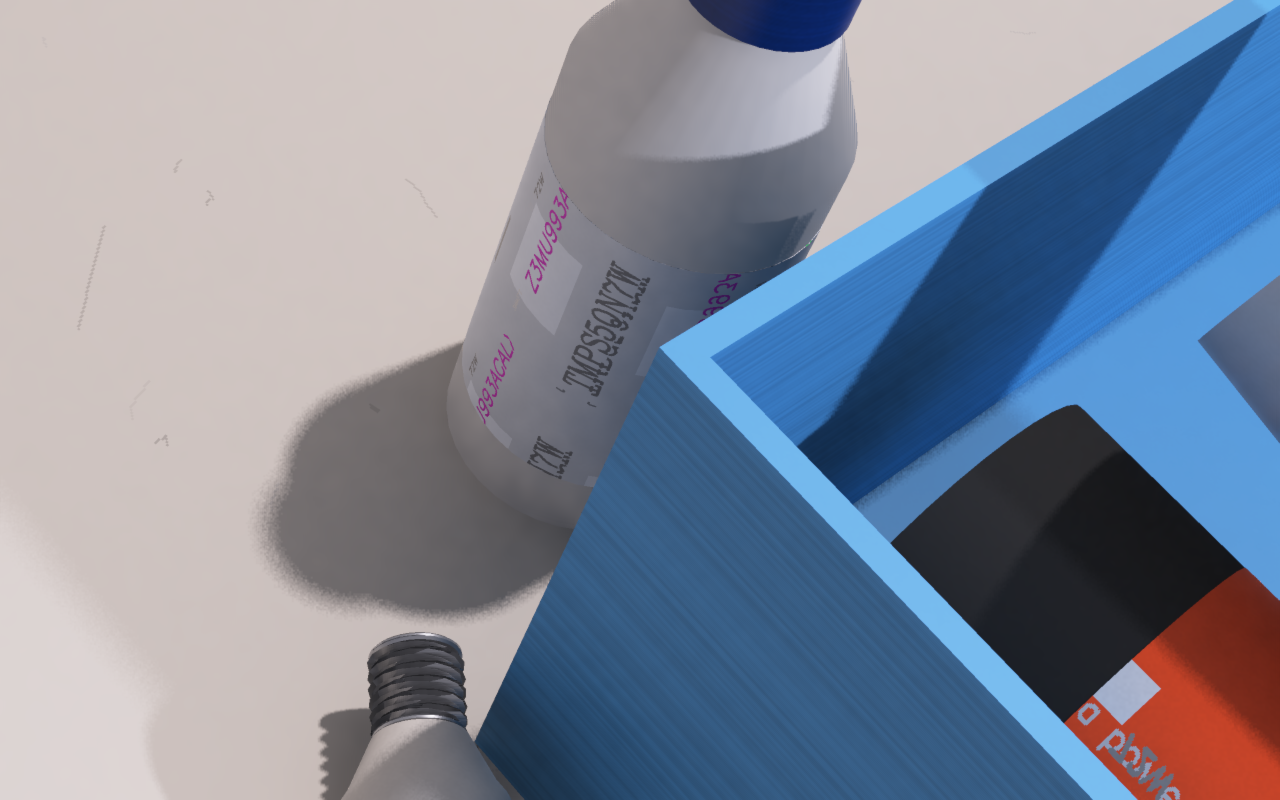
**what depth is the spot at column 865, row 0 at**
56.2 cm

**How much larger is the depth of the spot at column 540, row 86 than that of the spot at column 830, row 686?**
18.5 cm

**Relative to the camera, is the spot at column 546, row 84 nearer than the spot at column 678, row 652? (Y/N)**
N

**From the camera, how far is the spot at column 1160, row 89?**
39.2 cm

